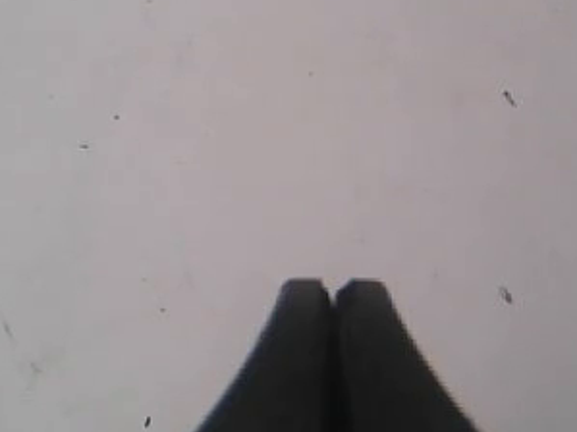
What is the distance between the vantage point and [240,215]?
272mm

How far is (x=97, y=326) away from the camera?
25.3cm

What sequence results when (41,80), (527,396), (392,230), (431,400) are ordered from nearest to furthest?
(431,400) < (527,396) < (392,230) < (41,80)

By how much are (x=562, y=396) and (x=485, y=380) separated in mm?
18

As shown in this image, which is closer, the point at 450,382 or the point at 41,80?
the point at 450,382

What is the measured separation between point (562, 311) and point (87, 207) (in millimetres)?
136

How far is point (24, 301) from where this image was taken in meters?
0.261

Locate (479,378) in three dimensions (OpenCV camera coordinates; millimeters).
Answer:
(45, 38, 229)

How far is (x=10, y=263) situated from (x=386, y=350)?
0.193 metres

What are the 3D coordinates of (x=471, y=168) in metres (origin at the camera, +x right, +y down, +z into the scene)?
(0.053, -0.014, 0.272)

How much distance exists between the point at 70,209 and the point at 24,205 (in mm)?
14

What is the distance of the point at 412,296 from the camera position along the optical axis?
24.7 centimetres

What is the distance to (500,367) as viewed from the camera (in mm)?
231

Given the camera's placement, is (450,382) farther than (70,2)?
No

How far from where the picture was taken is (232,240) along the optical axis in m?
0.266

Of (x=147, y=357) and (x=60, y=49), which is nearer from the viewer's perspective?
(x=147, y=357)

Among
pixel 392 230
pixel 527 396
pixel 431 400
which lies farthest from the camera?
pixel 392 230

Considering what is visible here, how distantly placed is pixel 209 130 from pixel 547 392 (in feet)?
0.425

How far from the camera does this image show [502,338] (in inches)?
9.27

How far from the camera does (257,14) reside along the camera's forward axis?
333 mm

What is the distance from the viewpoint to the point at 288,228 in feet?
0.874

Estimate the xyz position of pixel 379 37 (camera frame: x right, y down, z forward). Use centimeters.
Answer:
(3.1, -6.0, 31.6)

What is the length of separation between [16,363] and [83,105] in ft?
0.314
